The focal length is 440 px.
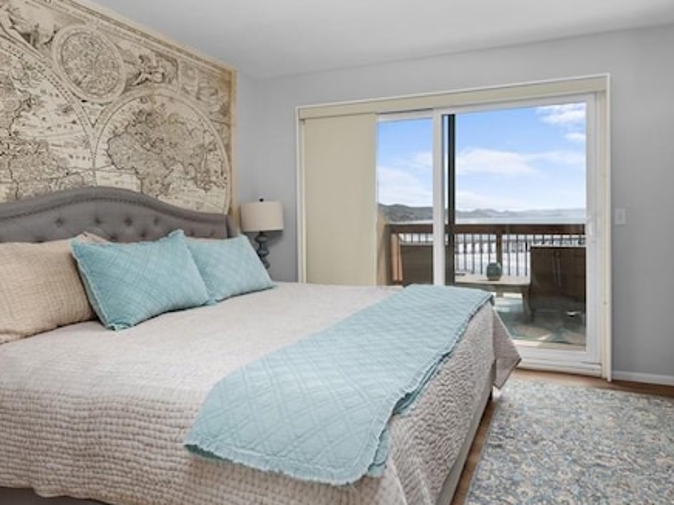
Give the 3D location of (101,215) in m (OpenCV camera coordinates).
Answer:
(-1.36, -0.23, 2.71)

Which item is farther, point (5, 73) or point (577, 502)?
point (5, 73)

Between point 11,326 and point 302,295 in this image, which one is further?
point 302,295

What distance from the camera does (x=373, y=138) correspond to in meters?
3.60

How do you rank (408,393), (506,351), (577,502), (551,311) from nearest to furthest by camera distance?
(408,393) < (577,502) < (506,351) < (551,311)

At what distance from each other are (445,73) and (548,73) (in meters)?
0.76

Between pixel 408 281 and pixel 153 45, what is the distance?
8.55 ft

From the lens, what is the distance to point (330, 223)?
3875 millimetres

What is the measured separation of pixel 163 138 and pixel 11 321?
1.70 meters

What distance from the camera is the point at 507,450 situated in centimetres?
210

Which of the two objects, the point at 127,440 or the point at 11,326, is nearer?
the point at 127,440

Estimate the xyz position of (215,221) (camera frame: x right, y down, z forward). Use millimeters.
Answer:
(-916, -248, 3494)

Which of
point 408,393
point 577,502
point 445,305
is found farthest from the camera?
point 445,305

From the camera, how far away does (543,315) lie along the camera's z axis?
333 centimetres

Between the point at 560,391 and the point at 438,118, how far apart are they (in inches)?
85.6

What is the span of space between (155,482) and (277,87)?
11.3ft

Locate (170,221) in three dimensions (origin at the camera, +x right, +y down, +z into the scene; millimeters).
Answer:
(-1120, -222, 3140)

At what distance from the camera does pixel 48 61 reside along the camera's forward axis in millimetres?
2495

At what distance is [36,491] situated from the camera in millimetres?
1474

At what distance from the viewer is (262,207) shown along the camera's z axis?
3.70 meters

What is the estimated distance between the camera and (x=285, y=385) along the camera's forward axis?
1208 mm

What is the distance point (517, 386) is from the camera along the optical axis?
9.49 ft

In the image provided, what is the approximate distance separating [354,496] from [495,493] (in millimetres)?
1095
